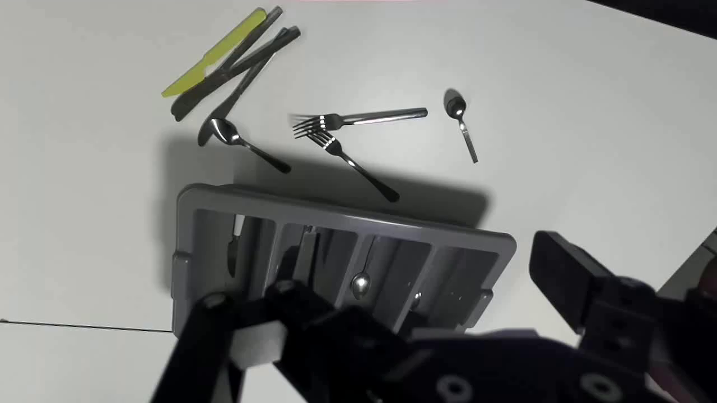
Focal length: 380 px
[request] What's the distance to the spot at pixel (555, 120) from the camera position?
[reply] Approximately 24.3 in
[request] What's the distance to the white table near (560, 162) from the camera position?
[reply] Approximately 26.1 in
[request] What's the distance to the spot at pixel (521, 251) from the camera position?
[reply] Approximately 30.4 in
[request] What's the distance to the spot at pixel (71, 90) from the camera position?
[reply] Approximately 20.1 in
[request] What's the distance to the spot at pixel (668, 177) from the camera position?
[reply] Approximately 28.0 in
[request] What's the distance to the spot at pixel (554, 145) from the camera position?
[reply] Approximately 25.3 in
